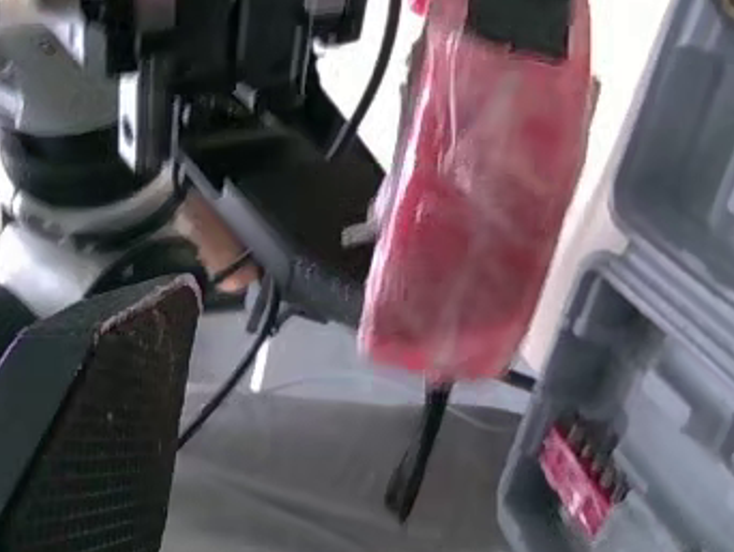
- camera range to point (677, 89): 26 cm
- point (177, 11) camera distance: 15 cm
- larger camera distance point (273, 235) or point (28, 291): point (28, 291)
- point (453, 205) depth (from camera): 10 cm
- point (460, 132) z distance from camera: 10 cm
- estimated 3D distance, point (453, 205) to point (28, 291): 27 cm
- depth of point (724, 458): 24 cm
